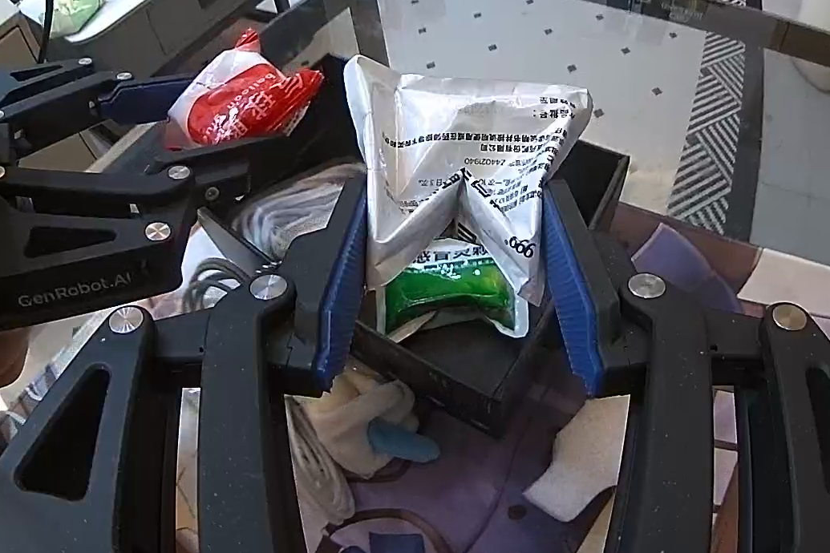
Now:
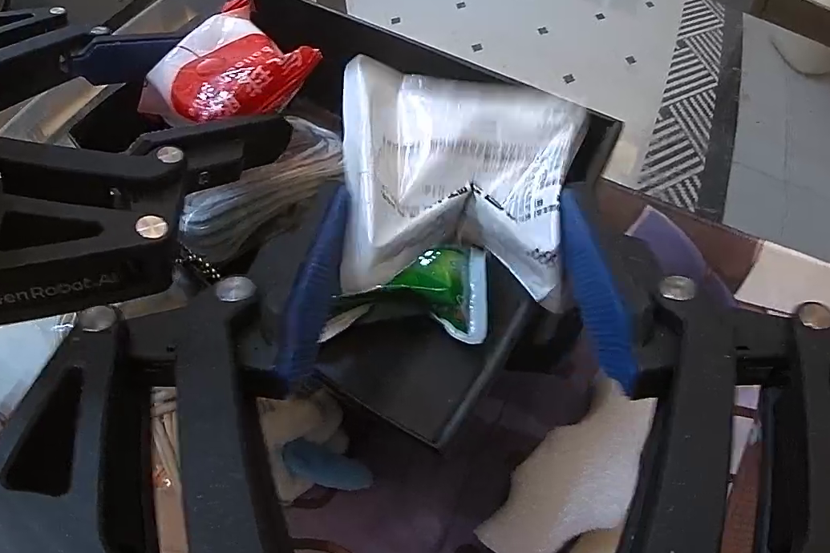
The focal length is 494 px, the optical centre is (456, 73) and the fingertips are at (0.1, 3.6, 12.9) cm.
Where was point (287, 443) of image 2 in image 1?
[369, 422]
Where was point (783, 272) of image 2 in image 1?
[775, 274]
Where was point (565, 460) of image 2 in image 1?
[594, 426]
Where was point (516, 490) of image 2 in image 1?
[556, 456]
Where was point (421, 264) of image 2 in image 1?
[463, 270]
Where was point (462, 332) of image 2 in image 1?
[509, 329]
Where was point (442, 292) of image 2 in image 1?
[492, 297]
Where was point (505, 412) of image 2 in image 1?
[548, 392]
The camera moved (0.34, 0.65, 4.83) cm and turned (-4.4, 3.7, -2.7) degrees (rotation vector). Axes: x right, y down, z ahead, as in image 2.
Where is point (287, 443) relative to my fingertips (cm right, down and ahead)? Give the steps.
In image 1: (369, 422)
Lens distortion: too large to triangulate
Depth ~ 11.7 cm
Right of the camera ~ -5.4 cm
Down from the camera ~ 11.8 cm
From the fingertips = (right, down, depth) - fingertips = (-5.4, 11.8, 11.7) - (0.1, 3.6, 12.9) = (-5.5, 8.2, -1.2) cm
Between the fingers? no
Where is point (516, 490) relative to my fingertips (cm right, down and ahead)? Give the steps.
In image 1: (556, 456)
Lens distortion: too large to triangulate
Depth ~ 11.1 cm
Right of the camera ~ 1.9 cm
Down from the camera ~ 12.9 cm
From the fingertips = (right, down, depth) - fingertips = (1.9, 12.9, 11.1) - (0.1, 3.6, 12.9) = (1.8, 9.3, -1.8) cm
Between the fingers? no
